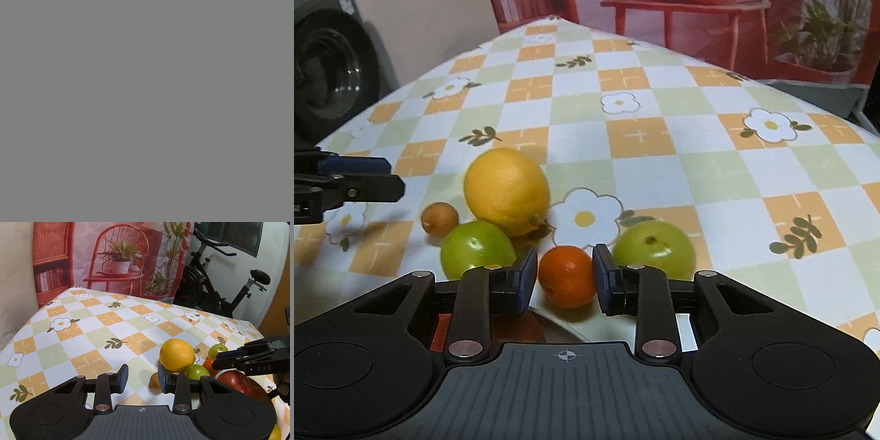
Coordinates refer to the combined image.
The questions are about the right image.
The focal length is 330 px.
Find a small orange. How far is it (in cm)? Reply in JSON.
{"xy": [568, 277], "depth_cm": 16.8}
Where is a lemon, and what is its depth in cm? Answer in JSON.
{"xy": [507, 192], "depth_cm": 20.1}
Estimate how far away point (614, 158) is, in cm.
27.4
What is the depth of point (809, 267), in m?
0.166
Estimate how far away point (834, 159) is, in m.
0.226
